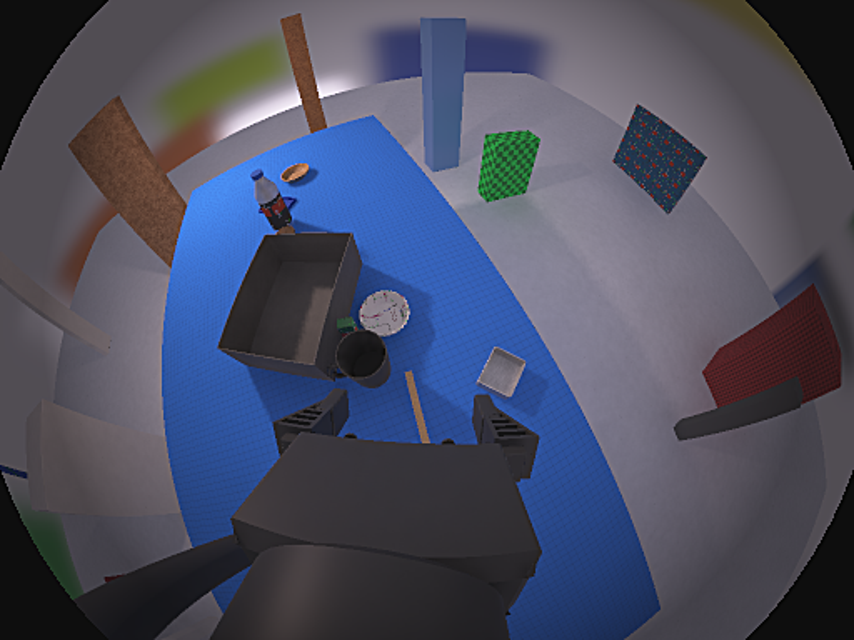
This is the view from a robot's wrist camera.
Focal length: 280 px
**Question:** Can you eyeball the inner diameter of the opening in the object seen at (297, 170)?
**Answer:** 8.9 cm.

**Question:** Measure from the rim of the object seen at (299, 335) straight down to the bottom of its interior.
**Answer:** 9.7 cm.

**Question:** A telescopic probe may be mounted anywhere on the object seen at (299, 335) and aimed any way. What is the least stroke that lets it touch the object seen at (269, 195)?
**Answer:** 10.2 cm.

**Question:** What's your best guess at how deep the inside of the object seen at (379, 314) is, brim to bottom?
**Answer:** 2.3 cm.

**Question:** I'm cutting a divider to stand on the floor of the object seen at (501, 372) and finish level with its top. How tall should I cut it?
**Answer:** 2.6 cm.

